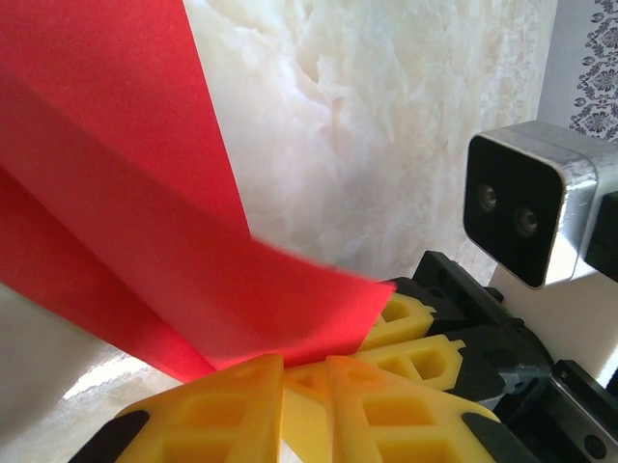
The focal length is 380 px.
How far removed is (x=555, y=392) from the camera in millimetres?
107

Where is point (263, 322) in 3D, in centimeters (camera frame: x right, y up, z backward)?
(-1.0, -2.2, -9.6)

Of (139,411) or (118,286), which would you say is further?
(118,286)

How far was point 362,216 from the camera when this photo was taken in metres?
0.182

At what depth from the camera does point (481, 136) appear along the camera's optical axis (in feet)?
0.375

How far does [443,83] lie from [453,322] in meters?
0.170

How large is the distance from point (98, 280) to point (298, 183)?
0.247ft

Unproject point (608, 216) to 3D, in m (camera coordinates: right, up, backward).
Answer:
(0.070, 0.004, -0.086)

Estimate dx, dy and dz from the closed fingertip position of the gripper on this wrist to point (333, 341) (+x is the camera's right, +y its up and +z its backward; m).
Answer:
(0.007, 0.006, -0.007)

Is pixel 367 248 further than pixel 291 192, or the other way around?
pixel 367 248

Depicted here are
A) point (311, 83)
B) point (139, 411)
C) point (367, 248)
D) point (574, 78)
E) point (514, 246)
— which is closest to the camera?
point (139, 411)

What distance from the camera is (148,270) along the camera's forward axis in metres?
0.086

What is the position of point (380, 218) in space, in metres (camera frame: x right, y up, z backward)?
(0.041, 0.008, -0.197)

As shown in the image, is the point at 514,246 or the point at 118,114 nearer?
the point at 118,114

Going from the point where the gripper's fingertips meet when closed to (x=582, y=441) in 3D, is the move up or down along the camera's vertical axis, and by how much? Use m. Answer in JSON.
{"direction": "down", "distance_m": 0.021}

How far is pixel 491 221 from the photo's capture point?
0.120 meters

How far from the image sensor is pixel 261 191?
12.4 cm

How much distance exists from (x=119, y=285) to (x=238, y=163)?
0.048m

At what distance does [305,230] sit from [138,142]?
2.92 inches

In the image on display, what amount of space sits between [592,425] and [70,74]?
14.9cm

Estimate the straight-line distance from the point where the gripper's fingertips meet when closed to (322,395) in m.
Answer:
0.008

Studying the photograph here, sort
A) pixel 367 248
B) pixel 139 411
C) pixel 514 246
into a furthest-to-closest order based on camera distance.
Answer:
1. pixel 367 248
2. pixel 514 246
3. pixel 139 411

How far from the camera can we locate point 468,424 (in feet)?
0.199

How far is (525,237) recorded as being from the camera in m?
0.106

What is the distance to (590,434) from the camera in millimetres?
99

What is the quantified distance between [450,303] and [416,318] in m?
0.019

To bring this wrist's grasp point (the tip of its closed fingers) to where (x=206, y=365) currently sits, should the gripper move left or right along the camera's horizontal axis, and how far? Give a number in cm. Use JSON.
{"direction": "left", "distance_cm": 2.9}
